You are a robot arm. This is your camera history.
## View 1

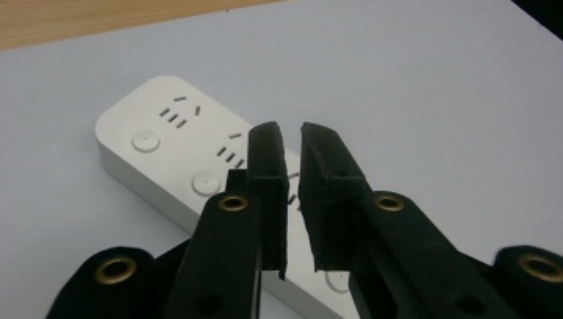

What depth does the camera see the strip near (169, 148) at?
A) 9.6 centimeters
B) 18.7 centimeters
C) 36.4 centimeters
B

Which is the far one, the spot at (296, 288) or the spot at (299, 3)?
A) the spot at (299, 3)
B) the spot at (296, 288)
A

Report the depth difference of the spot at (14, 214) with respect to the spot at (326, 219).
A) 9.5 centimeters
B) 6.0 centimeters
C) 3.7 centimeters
A

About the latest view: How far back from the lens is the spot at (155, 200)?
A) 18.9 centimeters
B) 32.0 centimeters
A

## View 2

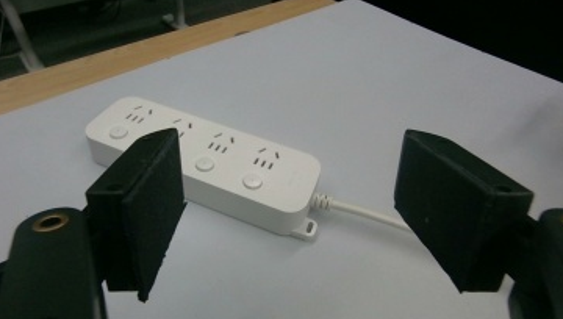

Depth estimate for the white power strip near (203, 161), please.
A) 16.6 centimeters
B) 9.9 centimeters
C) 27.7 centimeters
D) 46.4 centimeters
C

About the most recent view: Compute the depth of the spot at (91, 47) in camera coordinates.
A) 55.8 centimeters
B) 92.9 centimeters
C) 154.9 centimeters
C

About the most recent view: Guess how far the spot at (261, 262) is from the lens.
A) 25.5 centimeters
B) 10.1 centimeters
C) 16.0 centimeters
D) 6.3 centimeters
A

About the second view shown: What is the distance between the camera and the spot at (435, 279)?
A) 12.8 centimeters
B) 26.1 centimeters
B

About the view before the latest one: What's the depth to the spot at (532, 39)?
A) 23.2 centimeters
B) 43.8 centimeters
B

